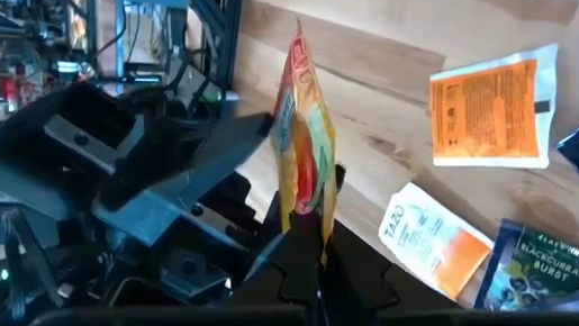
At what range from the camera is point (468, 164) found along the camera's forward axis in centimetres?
24.2

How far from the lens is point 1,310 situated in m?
0.19

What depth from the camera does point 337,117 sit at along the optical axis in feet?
1.12

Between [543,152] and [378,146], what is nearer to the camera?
[543,152]

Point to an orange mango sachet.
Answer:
(301, 135)

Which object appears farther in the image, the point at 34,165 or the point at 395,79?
the point at 395,79

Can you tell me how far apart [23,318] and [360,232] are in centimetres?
25.4

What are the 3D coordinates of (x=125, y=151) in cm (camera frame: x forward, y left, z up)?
(17.6, 7.9, 0.6)

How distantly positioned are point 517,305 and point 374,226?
12.2cm

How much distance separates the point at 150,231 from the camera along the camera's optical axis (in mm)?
149

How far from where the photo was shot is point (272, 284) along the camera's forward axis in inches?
2.53

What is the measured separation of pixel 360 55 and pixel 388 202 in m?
0.13

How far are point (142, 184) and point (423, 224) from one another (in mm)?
205

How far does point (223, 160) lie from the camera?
0.413 ft

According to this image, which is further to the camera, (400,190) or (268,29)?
(268,29)

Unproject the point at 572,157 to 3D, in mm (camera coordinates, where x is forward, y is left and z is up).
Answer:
(192, -151, 3)

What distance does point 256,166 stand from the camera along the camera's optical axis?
488 mm

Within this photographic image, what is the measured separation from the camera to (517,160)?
0.21 meters
